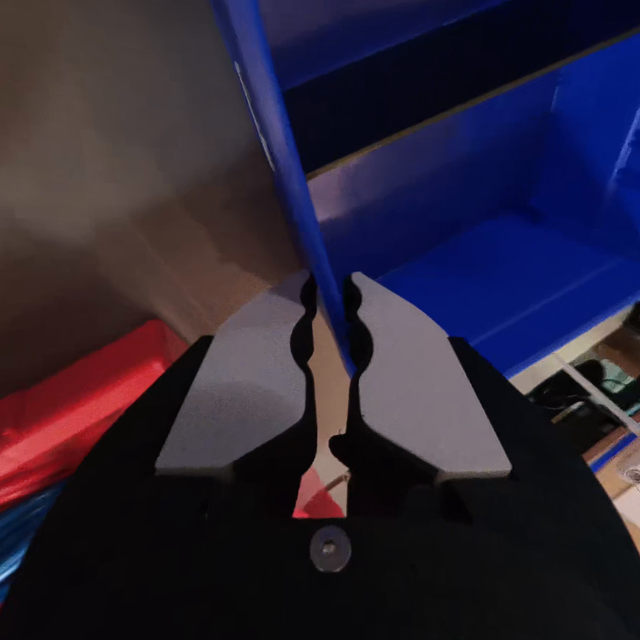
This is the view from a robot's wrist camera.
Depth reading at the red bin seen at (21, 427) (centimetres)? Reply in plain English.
Measured from the camera, the red bin seen at (21, 427) is 15.0 centimeters away.
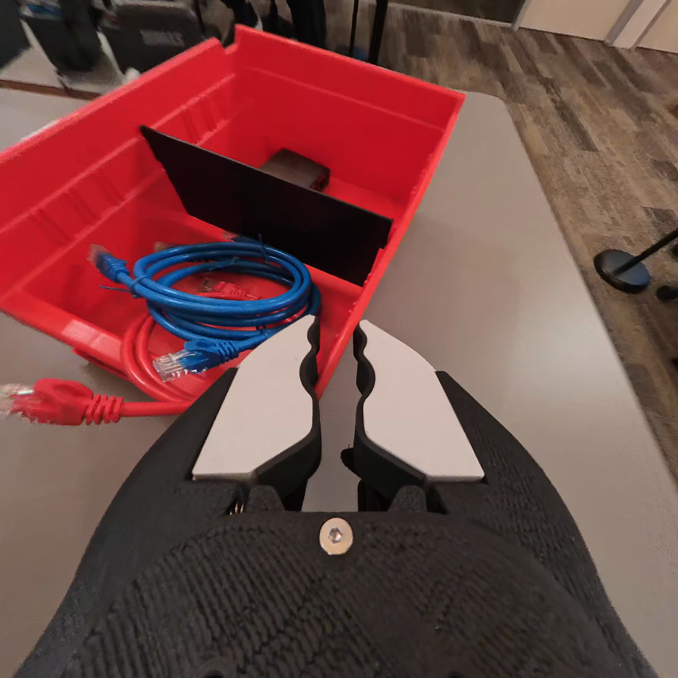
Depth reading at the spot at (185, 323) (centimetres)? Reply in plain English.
Measured from the camera, the spot at (185, 323) is 16.6 centimeters away.
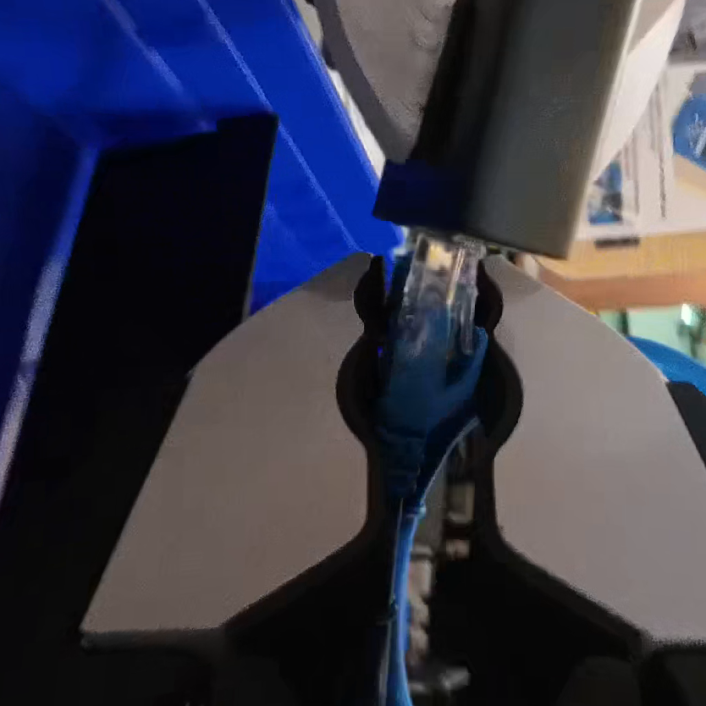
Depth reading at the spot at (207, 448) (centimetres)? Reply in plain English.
Measured from the camera, the spot at (207, 448) is 8.8 centimeters away.
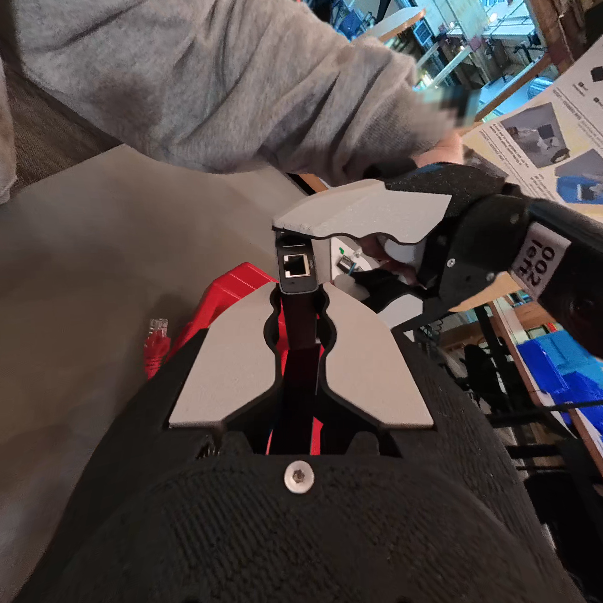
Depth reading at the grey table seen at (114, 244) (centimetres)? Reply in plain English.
Measured from the camera, the grey table seen at (114, 244) is 29.8 centimeters away.
